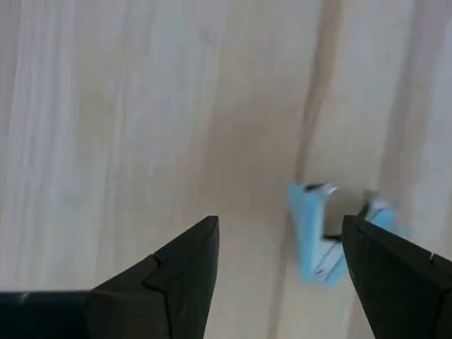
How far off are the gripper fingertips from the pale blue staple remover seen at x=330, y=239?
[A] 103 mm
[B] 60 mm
B
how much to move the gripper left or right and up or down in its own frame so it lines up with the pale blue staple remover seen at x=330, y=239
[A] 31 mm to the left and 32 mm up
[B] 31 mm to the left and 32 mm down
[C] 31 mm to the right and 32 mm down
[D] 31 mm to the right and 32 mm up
C
